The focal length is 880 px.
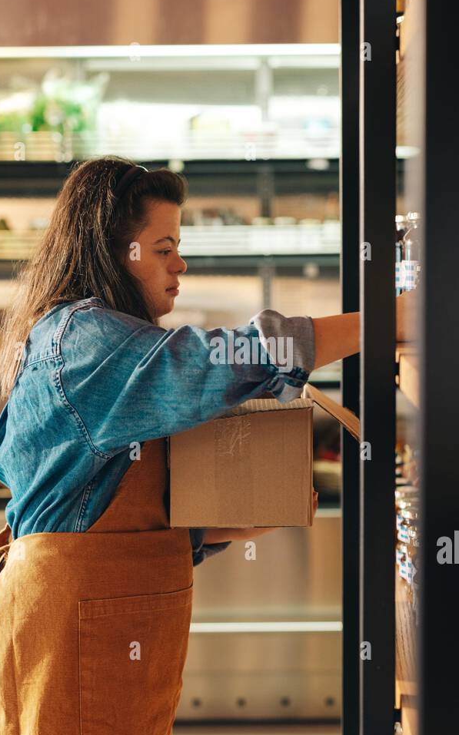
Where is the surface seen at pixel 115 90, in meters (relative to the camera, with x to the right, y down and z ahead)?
(-0.47, -1.15, 3.69)

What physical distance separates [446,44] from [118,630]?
1.25 m

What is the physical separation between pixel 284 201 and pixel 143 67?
0.79 metres

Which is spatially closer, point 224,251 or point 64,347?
point 64,347

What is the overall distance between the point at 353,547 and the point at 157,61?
2368mm

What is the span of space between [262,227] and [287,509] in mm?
2085

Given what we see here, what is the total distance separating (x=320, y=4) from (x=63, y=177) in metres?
1.18

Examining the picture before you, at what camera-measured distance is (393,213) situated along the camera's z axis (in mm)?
1351

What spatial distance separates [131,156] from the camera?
351cm

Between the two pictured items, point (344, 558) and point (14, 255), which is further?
point (14, 255)

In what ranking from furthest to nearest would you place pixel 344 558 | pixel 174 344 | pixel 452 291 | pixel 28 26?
pixel 28 26 > pixel 344 558 > pixel 174 344 > pixel 452 291

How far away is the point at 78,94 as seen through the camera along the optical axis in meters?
3.51

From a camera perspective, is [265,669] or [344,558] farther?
[265,669]

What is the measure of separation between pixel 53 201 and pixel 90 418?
2202mm

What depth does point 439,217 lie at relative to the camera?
0.67m

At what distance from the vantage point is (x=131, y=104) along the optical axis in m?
3.70

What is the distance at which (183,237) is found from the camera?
11.3 feet

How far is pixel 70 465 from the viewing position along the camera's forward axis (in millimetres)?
1609

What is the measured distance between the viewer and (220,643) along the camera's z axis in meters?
3.34

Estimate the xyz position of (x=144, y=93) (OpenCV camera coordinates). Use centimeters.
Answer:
(-35, -114, 371)

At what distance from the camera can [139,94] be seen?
3708mm

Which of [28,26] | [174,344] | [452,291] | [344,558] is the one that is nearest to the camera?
[452,291]

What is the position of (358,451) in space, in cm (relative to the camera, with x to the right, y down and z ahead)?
(29, 19, 199)
